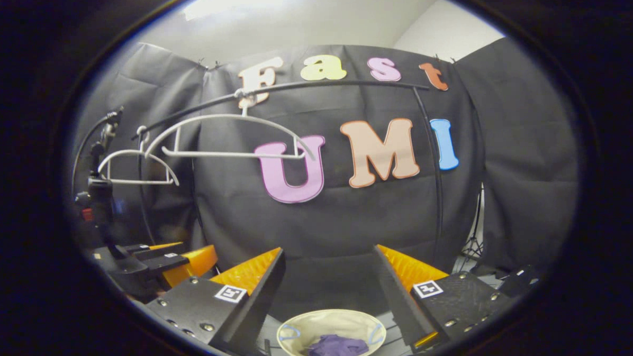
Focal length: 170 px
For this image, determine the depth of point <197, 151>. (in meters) 0.620 m
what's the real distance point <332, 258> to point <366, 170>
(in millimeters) 452 mm
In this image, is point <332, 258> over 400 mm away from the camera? yes
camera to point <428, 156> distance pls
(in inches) 26.8 in
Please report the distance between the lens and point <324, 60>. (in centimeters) 73.0 cm
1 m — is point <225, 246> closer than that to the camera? yes
